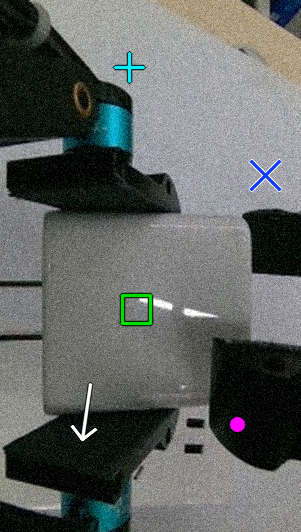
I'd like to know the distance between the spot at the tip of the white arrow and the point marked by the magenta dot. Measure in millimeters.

~35 mm

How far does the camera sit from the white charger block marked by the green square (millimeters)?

~91 mm

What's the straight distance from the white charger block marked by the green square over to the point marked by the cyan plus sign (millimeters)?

~260 mm

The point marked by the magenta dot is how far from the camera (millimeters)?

~86 mm

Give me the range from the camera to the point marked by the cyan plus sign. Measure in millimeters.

~293 mm

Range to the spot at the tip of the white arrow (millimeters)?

~82 mm

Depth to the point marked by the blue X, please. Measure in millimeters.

~334 mm

